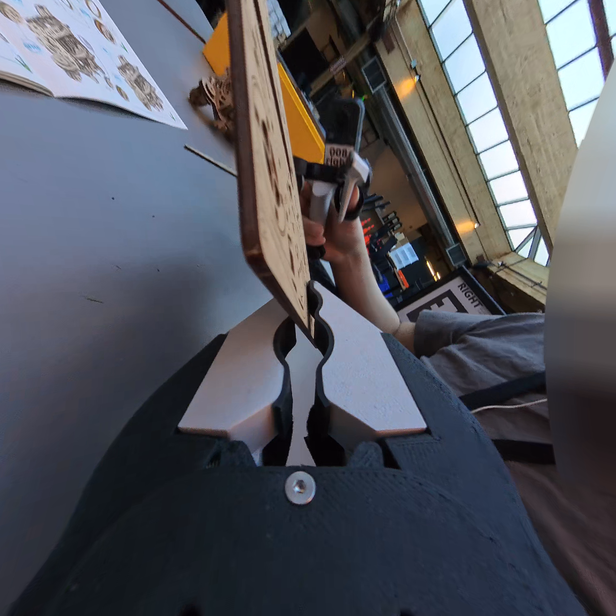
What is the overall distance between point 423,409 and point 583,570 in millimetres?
229

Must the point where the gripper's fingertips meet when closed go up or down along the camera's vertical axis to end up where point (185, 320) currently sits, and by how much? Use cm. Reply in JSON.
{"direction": "down", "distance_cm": 2.2}

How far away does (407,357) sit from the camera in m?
0.085

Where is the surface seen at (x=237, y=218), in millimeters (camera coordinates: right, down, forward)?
(-82, -105, 302)

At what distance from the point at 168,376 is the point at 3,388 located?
0.204 feet

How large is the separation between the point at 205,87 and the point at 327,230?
230 millimetres

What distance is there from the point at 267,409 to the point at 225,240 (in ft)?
0.738

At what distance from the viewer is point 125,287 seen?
0.480 ft

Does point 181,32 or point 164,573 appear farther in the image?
point 181,32

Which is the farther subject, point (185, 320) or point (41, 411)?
point (185, 320)

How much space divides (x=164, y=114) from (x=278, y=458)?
0.340 m

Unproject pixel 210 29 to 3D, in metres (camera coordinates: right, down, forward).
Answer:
(-0.232, -0.664, 0.617)

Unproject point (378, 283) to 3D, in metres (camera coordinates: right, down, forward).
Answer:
(1.262, -0.438, 4.611)

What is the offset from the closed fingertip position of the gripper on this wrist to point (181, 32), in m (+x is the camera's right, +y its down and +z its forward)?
(-0.206, -0.435, 0.268)

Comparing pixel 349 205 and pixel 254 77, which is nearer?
pixel 254 77

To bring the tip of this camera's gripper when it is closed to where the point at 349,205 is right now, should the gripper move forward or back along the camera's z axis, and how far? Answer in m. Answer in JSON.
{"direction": "forward", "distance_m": 0.146}

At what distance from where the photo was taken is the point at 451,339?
1.348 ft

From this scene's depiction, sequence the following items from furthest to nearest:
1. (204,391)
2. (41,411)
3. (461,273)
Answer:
(461,273) > (41,411) > (204,391)

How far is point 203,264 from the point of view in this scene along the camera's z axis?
213 millimetres

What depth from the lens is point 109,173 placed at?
6.80 inches

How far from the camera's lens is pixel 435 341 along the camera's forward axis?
42.7 cm

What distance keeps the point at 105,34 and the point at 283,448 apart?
0.397m

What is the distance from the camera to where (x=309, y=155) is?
1.668ft

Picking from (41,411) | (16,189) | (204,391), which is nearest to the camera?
(204,391)

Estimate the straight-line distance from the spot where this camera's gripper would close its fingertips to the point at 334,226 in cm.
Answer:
21.8

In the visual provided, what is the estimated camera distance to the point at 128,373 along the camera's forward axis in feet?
0.419

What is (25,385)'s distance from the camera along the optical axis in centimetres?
9.6
